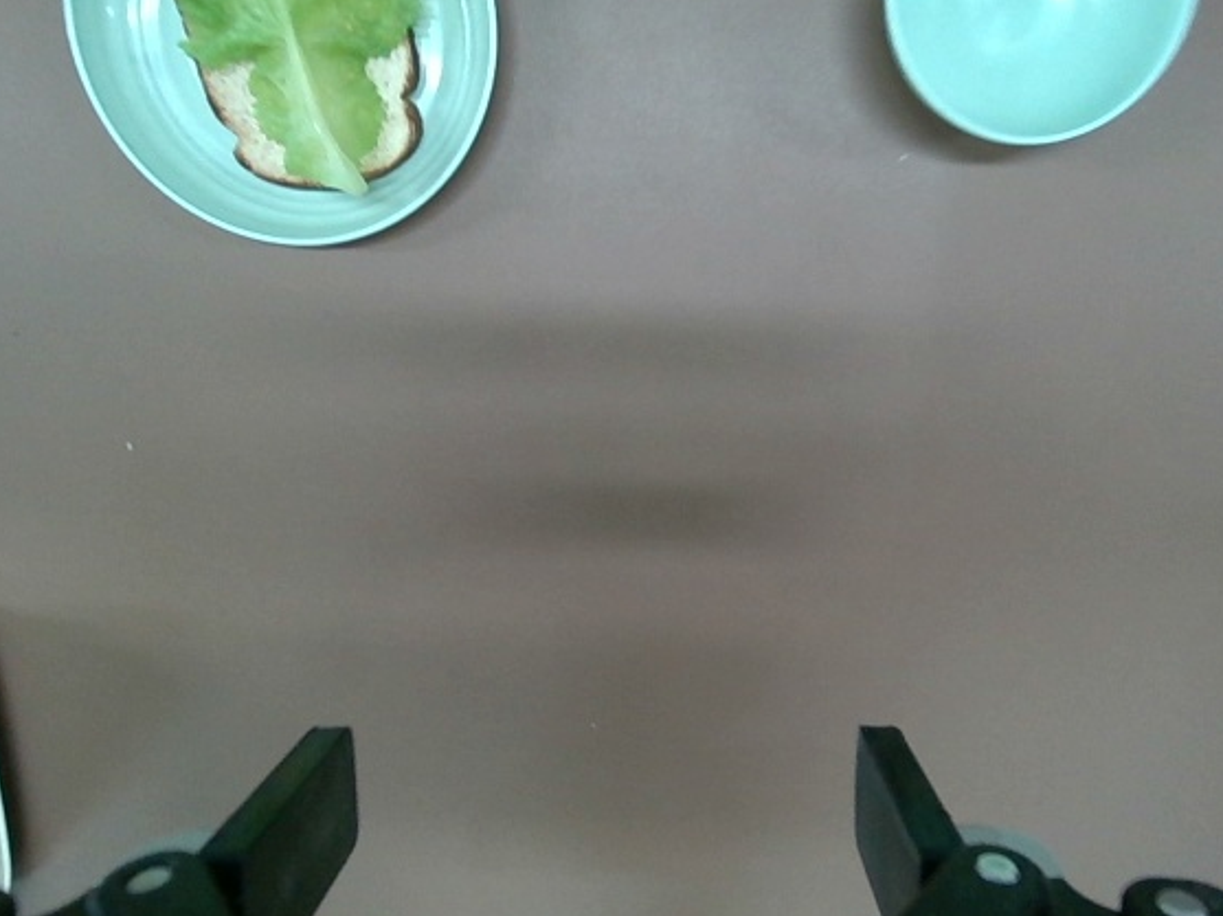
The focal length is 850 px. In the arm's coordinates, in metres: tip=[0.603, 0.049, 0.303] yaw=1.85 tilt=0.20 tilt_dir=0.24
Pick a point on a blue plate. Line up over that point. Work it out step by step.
Blue plate: pixel (139, 75)
Going straight down, the gripper lands at: (646, 378)
Error right in the picture ≈ -0.244 m
Error up in the picture ≈ 0.158 m
Picture right, in the arm's axes = (cos(yaw), sin(yaw)) = (cos(1.85), sin(1.85)) = (-0.276, 0.961)
Picture up, in the arm's axes = (-sin(yaw), cos(yaw)) = (-0.961, -0.276)
Move = error right × picture right + error up × picture up = -0.244 × (-0.276, 0.961) + 0.158 × (-0.961, -0.276) = (-0.084, -0.278) m
Target = tip + move = (0.603, 0.049) + (-0.084, -0.278) = (0.519, -0.229) m
Length of the move = √((-0.084)² + (-0.278)²) = 0.290 m
Already lined up (within 0.02 m)? 0.290 ≥ 0.02, so no
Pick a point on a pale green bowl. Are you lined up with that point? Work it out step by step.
Pale green bowl: pixel (1041, 3)
Going straight down, the gripper lands at: (646, 378)
Error right in the picture ≈ 0.194 m
Error up in the picture ≈ 0.183 m
Picture right, in the arm's axes = (cos(yaw), sin(yaw)) = (cos(1.85), sin(1.85)) = (-0.276, 0.961)
Picture up, in the arm's axes = (-sin(yaw), cos(yaw)) = (-0.961, -0.276)
Move = error right × picture right + error up × picture up = 0.194 × (-0.276, 0.961) + 0.183 × (-0.961, -0.276) = (-0.229, 0.136) m
Target = tip + move = (0.603, 0.049) + (-0.229, 0.136) = (0.374, 0.185) m
Length of the move = √((-0.229)² + 0.136²) = 0.266 m
Lined up (within 0.02 m)? 0.266 ≥ 0.02, so no
